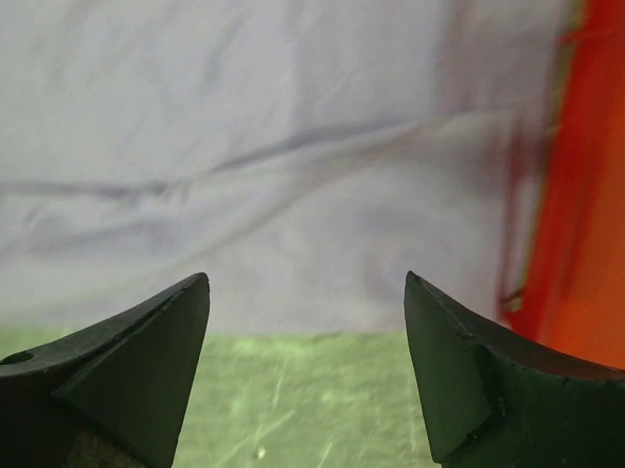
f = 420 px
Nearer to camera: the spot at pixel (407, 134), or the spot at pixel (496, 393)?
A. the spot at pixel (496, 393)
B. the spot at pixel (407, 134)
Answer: A.
